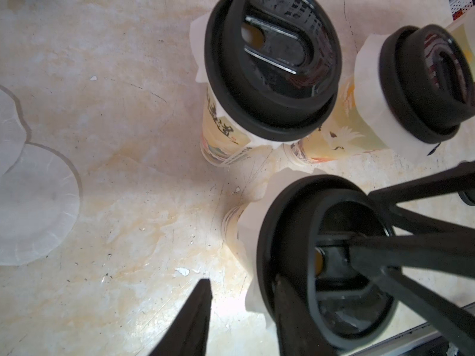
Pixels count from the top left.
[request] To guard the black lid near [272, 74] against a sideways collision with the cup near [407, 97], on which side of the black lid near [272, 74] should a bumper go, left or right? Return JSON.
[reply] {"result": "right"}
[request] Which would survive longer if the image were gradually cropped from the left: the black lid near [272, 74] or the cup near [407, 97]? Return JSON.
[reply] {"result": "the cup"}
